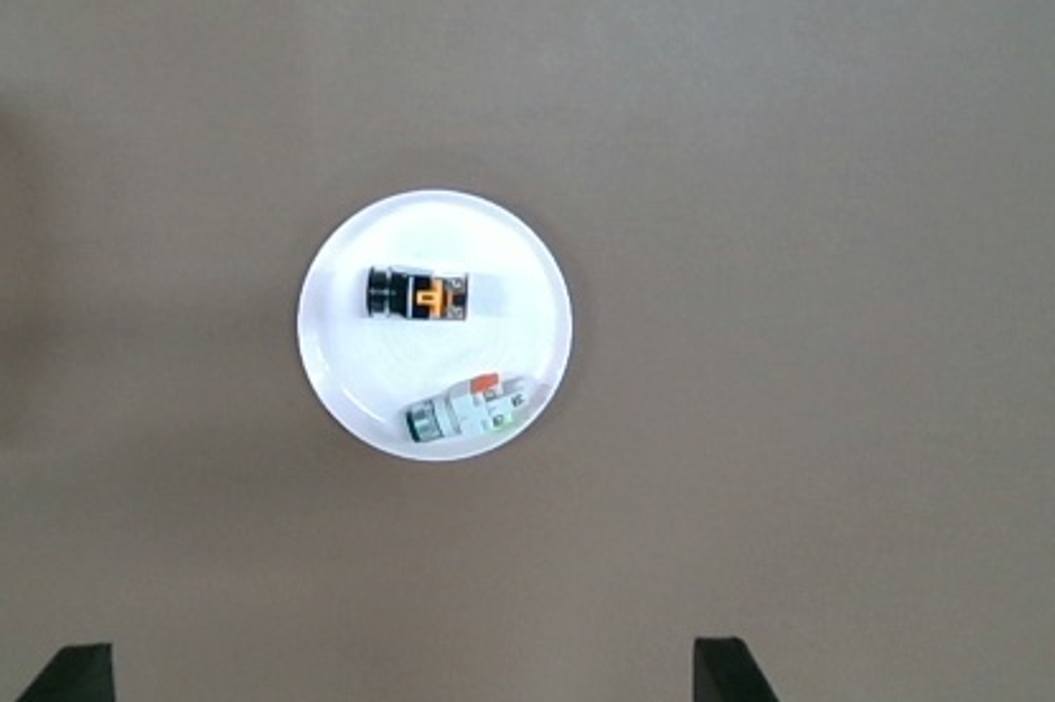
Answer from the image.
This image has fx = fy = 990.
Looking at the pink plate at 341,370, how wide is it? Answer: 7.3 inches
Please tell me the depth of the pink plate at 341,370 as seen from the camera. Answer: 26.7 inches
